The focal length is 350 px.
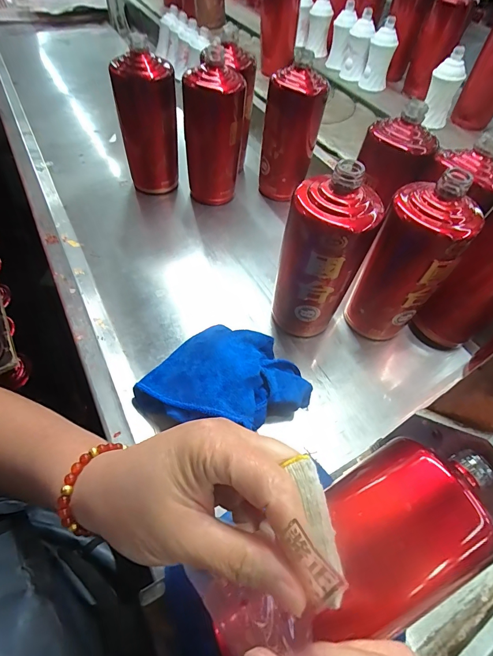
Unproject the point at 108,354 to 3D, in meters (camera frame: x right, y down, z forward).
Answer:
(-0.154, 0.030, 0.387)

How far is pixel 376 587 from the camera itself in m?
0.200

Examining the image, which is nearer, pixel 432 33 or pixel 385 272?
pixel 385 272

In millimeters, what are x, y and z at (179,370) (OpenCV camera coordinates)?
(-68, 44, 354)

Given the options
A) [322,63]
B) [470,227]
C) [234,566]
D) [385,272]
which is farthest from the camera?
[322,63]

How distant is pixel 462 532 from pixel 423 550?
0.025 metres

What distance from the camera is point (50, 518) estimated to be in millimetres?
337

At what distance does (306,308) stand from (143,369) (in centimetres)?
19.1

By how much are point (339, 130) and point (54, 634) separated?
750 millimetres

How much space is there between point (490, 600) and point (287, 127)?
56.8cm

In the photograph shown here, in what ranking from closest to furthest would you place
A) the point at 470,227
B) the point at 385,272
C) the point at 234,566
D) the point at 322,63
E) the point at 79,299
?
the point at 234,566, the point at 470,227, the point at 385,272, the point at 79,299, the point at 322,63

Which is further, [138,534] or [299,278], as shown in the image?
[299,278]

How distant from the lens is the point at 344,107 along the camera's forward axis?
68.1 cm

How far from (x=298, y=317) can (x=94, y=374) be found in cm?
22.9

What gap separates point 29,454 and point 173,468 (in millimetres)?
140

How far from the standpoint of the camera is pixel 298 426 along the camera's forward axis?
0.354 metres

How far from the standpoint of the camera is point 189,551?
0.158 meters

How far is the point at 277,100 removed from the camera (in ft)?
1.542

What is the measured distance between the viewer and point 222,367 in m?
0.333

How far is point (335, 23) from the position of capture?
27.85 inches

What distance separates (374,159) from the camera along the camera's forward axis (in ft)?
1.351

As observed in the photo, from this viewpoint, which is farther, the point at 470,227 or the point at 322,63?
the point at 322,63

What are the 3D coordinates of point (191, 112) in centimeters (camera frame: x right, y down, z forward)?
(-7.6, -30.0, 48.1)
